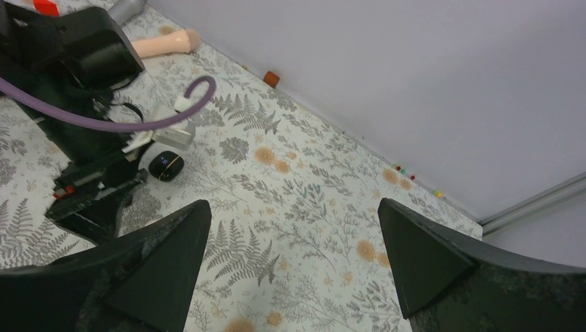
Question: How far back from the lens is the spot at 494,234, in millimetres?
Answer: 684 mm

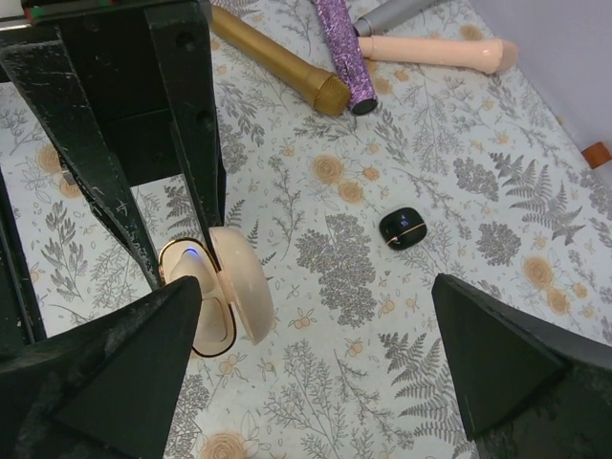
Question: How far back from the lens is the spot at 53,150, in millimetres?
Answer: 464 mm

